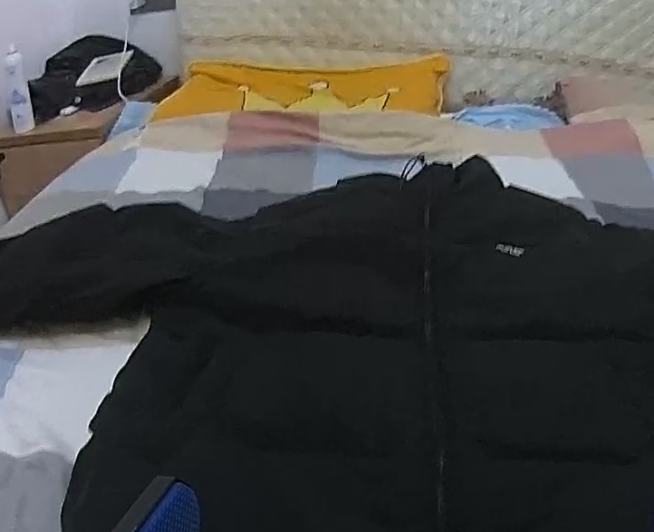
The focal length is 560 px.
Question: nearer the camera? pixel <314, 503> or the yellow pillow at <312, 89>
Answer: pixel <314, 503>

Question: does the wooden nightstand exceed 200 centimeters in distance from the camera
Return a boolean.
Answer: false

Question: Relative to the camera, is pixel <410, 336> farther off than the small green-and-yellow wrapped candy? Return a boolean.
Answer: can't see any small green-and-yellow wrapped candy

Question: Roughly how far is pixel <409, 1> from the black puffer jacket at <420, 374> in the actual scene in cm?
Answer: 103.4

